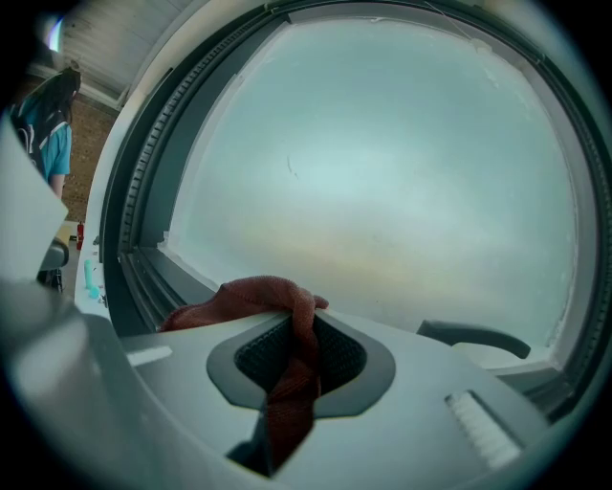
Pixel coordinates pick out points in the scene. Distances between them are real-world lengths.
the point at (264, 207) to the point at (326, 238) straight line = 2.9 inches
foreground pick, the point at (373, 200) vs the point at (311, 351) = the point at (311, 351)
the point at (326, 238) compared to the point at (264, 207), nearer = the point at (326, 238)
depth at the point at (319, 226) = 5.1 inches
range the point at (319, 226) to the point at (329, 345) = 3.7 inches
